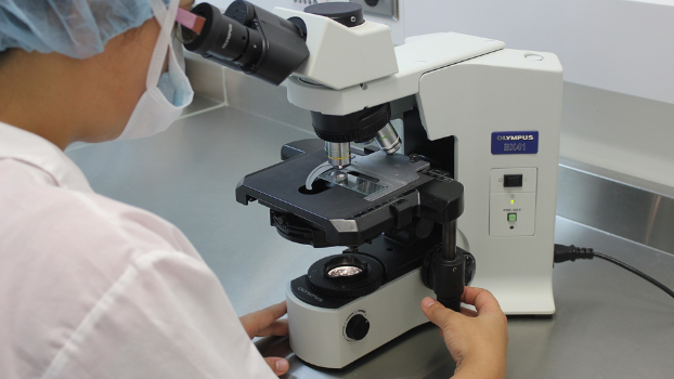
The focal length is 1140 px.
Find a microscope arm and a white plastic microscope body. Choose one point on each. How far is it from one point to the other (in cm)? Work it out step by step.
Microscope arm: at (392, 85), depth ≈ 119.6 cm
White plastic microscope body: at (478, 125), depth ≈ 128.3 cm
Gap across the image ≈ 10.7 cm
Depth gap = 128.3 - 119.6 = 8.7 cm
Distance = sqrt(gap across the image^2 + depth gap^2) = sqrt(10.7^2 + 8.7^2) = 13.8 cm
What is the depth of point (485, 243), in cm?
137.2
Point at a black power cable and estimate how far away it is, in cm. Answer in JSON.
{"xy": [592, 253], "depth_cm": 148.0}
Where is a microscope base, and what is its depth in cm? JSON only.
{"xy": [368, 309], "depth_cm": 128.0}
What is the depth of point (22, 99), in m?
0.932
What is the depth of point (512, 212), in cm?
134.8
